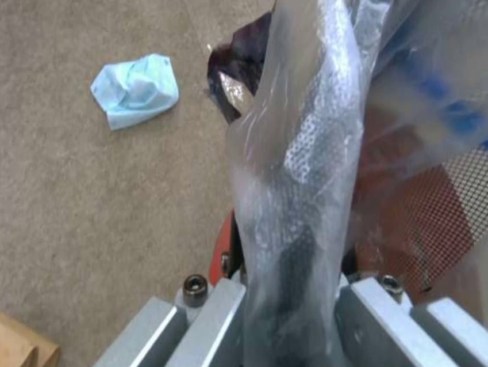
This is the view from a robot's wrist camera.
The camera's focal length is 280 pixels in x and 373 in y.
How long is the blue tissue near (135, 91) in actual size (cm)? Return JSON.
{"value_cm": 12.3}
